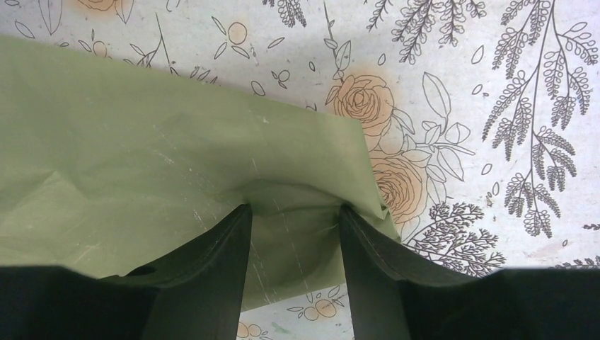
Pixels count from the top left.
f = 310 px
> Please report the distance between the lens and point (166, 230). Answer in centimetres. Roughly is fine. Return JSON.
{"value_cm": 17}
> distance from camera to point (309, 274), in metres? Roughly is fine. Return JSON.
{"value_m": 0.16}
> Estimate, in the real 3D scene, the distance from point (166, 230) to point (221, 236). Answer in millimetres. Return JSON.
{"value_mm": 79}
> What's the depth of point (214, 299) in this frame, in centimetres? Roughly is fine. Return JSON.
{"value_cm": 8}
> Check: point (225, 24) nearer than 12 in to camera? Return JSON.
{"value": true}
